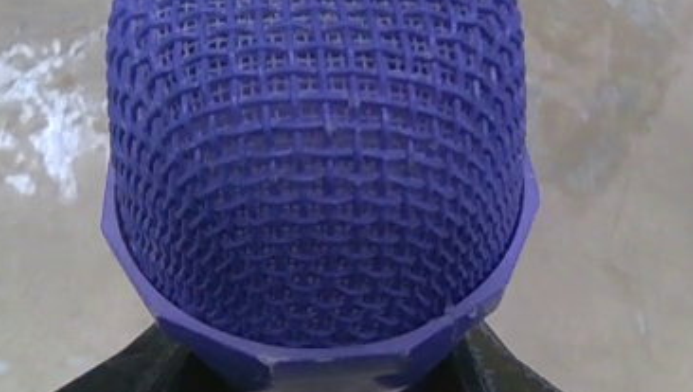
Say the depth of point (135, 194). (in inches) Format: JSON -> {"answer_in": 3.3}
Please report the distance between the lens and point (692, 120). (in inches) Format: JSON -> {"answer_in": 11.0}
Can you estimate how far point (692, 120) is from point (224, 76)? (in inches) Format: JSON -> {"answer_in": 9.6}
Camera distance of point (144, 36)? (in inches) Format: JSON -> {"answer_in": 3.1}
i need the depth for point (224, 76)
(in inches) Format: JSON -> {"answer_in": 3.0}
How far apart are point (135, 194) and point (466, 169) in real space, point to point? (in inches) Format: JSON -> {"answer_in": 1.3}
